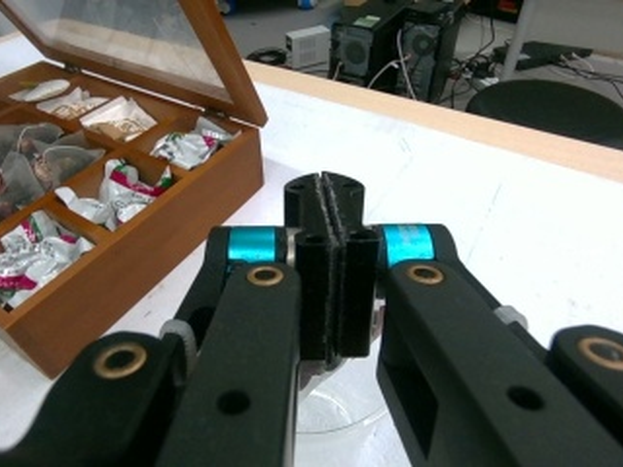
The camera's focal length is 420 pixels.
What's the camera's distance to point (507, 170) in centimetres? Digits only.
34.4
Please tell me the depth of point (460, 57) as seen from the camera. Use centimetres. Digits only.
199.5
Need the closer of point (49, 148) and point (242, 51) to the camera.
point (49, 148)
